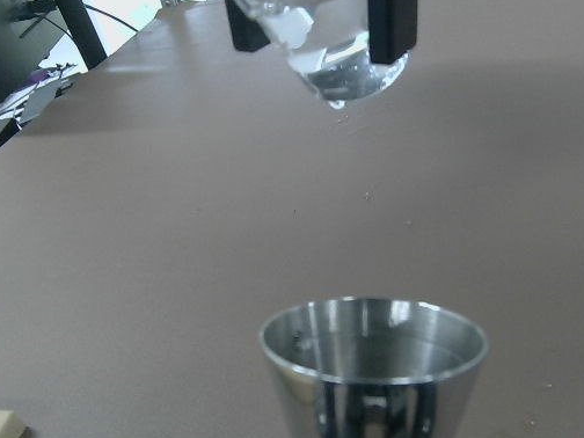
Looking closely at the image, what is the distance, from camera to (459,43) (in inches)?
27.87

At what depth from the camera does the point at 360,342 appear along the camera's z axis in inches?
5.00

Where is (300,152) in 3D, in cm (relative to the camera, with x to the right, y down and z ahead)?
(0.9, -6.9, 56.0)

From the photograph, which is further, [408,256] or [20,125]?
[20,125]

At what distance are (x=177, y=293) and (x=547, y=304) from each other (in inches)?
10.44

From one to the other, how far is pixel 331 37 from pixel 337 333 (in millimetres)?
106

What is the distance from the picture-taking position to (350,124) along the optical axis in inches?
23.13

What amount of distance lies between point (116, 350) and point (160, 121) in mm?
387

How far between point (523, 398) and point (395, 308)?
20.5 centimetres

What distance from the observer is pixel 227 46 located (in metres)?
0.895

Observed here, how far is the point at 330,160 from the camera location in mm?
535

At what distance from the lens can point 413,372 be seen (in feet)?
0.403

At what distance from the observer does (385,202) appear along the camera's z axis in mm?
458

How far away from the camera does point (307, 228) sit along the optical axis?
45.1 cm

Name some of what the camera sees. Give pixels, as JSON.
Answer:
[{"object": "glass", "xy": [322, 49]}]

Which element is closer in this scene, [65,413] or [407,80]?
[65,413]

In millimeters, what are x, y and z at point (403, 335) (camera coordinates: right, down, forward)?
(26, 27, 124)

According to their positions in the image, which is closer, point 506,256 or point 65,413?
point 65,413
